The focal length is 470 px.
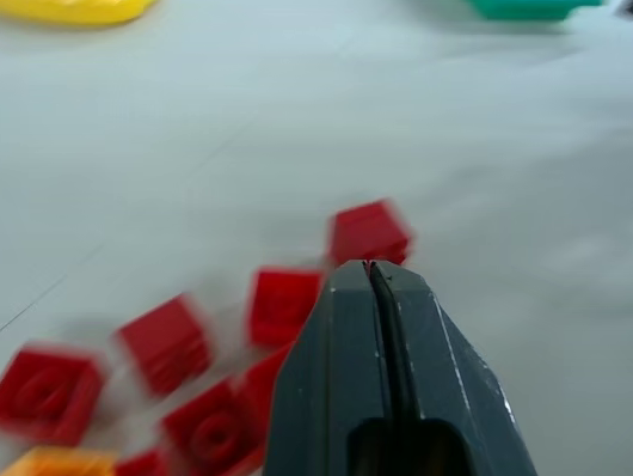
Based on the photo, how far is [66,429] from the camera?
0.518 ft

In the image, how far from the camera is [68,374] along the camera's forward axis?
0.170 metres

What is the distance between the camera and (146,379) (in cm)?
17.1

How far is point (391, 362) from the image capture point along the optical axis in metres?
0.066

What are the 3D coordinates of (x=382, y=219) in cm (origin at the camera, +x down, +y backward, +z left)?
(-0.9, -22.5, -3.2)

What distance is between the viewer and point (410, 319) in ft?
0.228

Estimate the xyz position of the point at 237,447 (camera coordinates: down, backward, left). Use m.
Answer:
(0.070, -0.156, 0.026)

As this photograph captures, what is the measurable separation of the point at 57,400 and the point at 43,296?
77 millimetres

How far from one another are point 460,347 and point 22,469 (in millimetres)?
136

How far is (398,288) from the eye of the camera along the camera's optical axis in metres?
0.076

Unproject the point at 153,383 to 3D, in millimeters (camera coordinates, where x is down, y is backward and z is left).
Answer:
(54, -175, 60)

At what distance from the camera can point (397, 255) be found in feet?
0.724

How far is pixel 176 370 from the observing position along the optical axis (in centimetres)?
17.9

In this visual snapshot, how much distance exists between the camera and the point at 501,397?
0.063m

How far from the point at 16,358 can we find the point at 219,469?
8.4cm
